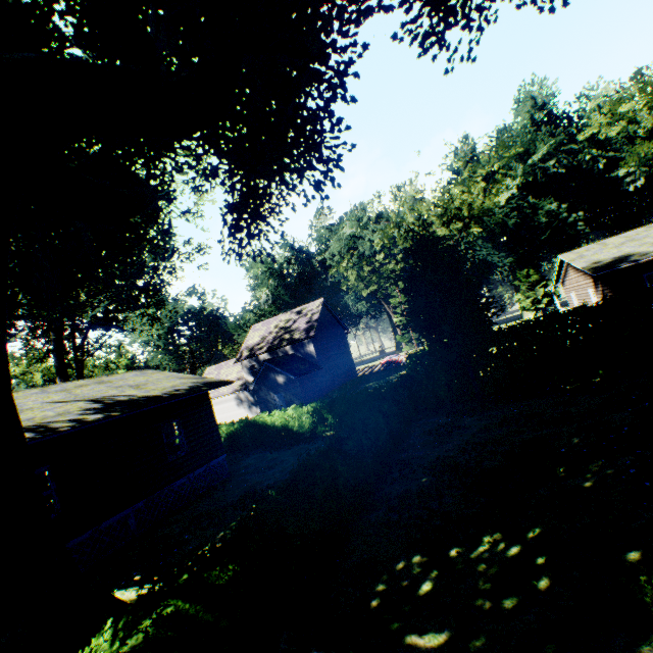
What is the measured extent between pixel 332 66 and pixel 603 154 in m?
66.8

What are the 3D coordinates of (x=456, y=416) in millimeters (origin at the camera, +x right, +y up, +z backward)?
(5933, -4118, -14891)

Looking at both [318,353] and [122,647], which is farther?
[318,353]

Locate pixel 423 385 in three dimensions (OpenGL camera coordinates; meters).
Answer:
(5.04, -3.03, -16.88)

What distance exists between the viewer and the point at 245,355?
1558 inches

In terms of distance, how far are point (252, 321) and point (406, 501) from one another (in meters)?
69.9

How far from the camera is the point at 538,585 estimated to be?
469 cm

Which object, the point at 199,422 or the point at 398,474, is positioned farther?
the point at 199,422

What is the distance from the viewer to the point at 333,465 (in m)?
8.02

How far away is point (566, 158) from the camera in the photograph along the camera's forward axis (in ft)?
166

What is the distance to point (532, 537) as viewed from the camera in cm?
580

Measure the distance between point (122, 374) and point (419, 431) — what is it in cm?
1585

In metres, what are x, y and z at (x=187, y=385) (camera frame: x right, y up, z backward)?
(-6.77, -2.85, -15.86)

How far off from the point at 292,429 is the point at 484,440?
1165 cm

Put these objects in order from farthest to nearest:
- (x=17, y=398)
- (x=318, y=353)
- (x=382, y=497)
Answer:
(x=318, y=353) > (x=17, y=398) > (x=382, y=497)

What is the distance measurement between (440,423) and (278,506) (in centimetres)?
989

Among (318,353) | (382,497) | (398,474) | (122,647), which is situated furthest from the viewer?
(318,353)

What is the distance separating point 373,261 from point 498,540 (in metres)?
66.2

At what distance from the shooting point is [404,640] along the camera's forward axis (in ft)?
15.6

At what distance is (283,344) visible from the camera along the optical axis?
36969mm

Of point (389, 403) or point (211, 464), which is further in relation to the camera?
point (211, 464)

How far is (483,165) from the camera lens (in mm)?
60219

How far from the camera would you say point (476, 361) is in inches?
681
